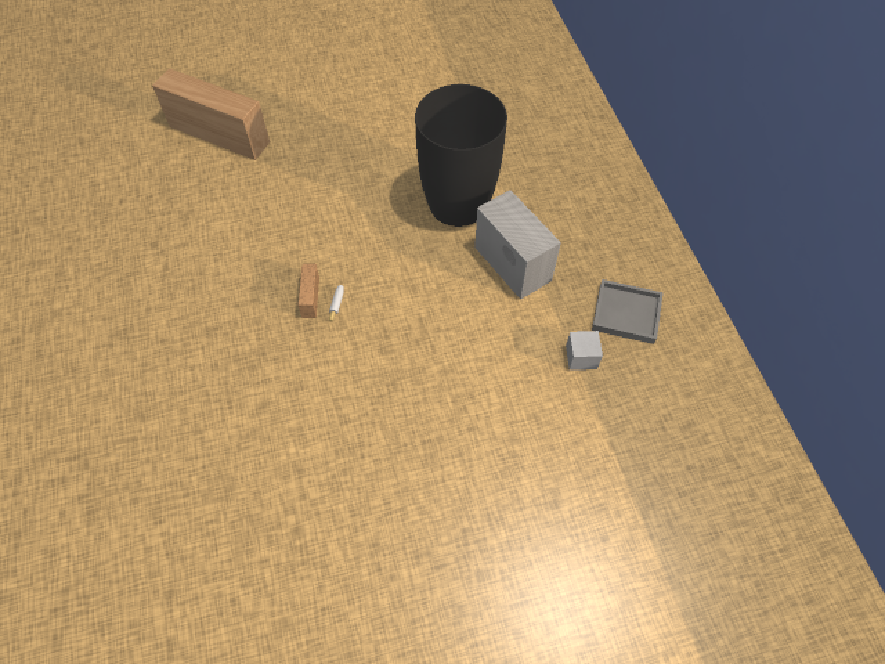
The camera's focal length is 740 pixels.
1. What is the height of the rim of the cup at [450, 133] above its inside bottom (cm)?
13.9cm
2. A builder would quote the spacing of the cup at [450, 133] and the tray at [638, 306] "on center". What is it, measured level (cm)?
24.3cm
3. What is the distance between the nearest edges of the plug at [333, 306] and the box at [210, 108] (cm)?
22.7cm
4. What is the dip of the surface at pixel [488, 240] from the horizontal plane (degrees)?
90 deg
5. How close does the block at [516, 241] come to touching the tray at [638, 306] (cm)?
5.4cm
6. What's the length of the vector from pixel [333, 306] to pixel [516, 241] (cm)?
21.2cm
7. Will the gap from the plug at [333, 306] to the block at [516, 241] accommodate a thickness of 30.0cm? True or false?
false
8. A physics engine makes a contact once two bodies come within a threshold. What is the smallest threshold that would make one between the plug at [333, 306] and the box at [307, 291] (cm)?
1.5cm
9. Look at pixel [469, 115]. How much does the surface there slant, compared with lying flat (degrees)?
88 deg
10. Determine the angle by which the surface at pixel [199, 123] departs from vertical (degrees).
0 deg
